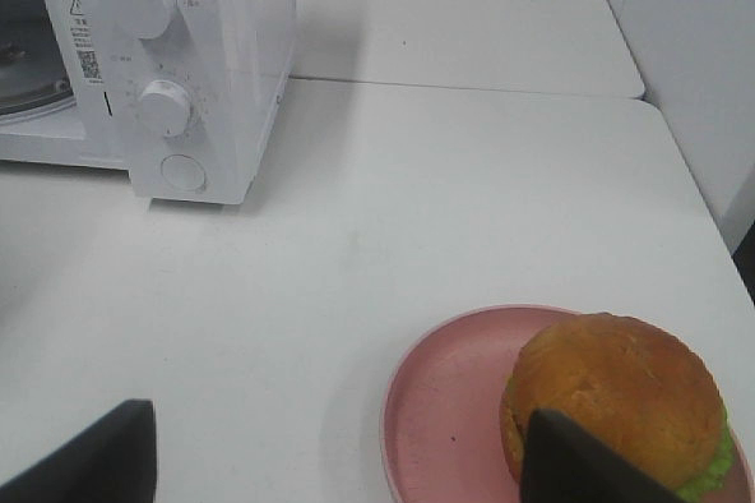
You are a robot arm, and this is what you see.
In which direction and by how much should the end effector translate sideways to align with the burger seen at column 614, row 400? A rough figure will do. Tell me briefly. Probably 13 cm right.
What's the sideways correction so the jaws line up with the pink plate seen at column 443, row 441? A rough figure will do. Tell me briefly. Best guess: 6 cm right.
How far must the jaws travel forward to reach the level of the pink plate seen at column 443, row 441? A rough figure will do. Tell me briefly. Approx. 23 cm.
How far in the gripper's pointing direction does the burger seen at column 614, row 400 lie beyond the fingertips? A rough figure will do. Answer in a sentence. The burger seen at column 614, row 400 is 16 cm ahead.
